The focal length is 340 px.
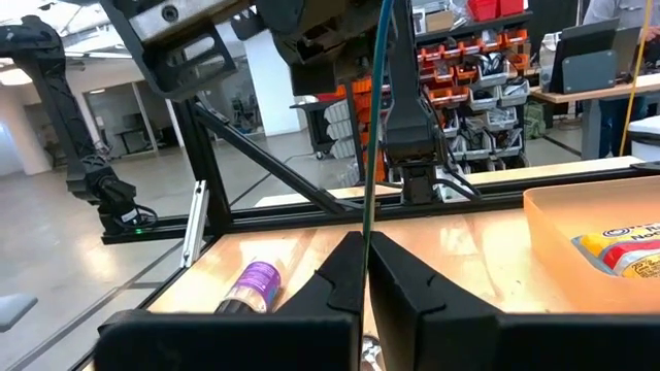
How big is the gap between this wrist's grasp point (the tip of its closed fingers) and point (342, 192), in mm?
575

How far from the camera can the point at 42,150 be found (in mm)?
4855

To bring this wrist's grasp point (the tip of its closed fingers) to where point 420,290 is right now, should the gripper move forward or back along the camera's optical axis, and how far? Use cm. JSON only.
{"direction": "back", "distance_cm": 4.3}

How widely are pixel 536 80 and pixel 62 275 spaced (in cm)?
370.3

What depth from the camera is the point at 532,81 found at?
2.040 meters

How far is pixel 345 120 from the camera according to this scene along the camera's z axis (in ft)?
8.269

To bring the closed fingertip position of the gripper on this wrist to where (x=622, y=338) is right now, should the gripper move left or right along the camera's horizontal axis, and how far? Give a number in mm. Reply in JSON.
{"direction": "right", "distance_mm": 20}

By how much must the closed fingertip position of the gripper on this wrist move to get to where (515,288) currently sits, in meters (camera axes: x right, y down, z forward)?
(0.175, 0.084, 0.227)

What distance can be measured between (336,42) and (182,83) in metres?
0.083

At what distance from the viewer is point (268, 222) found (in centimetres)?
59.4

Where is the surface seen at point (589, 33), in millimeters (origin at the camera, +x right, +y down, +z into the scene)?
(1323, -792, 1698)

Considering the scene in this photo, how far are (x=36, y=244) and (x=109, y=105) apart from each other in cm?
221.8

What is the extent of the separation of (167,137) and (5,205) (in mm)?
2461

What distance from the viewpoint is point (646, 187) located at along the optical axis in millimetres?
370

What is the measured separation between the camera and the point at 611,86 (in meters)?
1.715

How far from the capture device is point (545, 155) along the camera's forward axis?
299.4 centimetres

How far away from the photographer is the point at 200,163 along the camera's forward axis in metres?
0.576

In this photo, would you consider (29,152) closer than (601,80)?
No

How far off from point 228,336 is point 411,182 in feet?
1.684

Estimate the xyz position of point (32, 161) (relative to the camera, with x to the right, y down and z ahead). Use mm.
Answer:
(-4304, -375, 4745)

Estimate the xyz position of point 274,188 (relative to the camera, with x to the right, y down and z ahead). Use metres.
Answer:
(-0.580, 0.007, 3.391)

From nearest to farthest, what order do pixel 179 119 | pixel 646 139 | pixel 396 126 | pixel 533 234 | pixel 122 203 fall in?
pixel 533 234, pixel 396 126, pixel 179 119, pixel 122 203, pixel 646 139

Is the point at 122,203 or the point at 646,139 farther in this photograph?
the point at 646,139

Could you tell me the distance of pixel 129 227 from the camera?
0.683 m

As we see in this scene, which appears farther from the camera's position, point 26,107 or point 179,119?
point 26,107

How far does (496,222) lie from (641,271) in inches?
7.95

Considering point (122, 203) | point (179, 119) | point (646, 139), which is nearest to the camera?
point (179, 119)
